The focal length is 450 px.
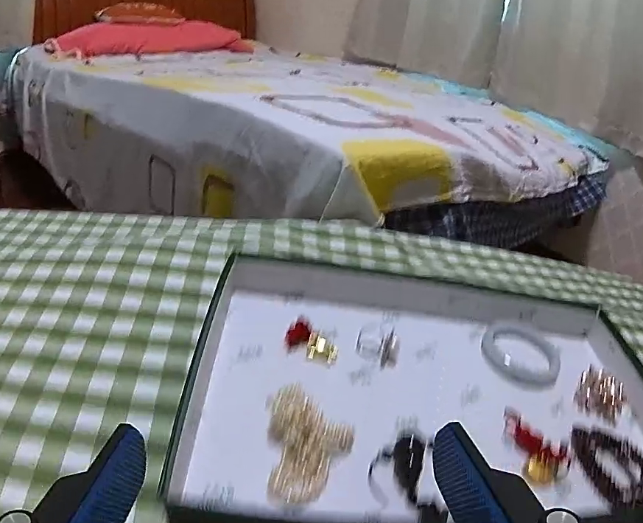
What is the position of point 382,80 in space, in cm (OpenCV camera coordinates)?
(22.7, -66.2, 155.4)

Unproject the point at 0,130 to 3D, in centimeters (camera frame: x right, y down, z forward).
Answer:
(-153.3, -68.9, 174.2)

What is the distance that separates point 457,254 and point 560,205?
0.94 m

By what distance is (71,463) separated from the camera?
0.613 feet

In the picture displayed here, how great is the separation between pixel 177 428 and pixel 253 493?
0.05 metres

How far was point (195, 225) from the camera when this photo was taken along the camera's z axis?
475 millimetres

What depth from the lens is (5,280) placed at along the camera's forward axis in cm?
30.6

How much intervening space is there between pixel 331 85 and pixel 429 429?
1026 millimetres

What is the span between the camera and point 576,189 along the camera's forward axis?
4.444 ft

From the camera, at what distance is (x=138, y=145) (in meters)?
0.82

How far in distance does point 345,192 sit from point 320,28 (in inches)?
84.09

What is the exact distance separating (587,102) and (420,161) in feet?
4.05

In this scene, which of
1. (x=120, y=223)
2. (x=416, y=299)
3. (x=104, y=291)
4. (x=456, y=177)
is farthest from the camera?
(x=456, y=177)

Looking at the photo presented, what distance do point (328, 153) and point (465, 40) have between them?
1.49 metres

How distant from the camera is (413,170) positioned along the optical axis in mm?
596

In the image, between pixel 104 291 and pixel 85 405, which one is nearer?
pixel 85 405

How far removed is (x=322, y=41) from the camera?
229.7 centimetres

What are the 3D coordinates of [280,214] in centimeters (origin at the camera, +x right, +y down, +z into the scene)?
(-5.3, -6.2, 59.1)

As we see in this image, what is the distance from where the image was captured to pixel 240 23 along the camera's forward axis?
2.54 meters

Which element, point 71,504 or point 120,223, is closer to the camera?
point 71,504

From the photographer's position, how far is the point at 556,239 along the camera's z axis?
1691 mm

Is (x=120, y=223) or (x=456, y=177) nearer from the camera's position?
(x=120, y=223)

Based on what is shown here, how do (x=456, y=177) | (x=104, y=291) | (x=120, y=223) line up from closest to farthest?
(x=104, y=291)
(x=120, y=223)
(x=456, y=177)
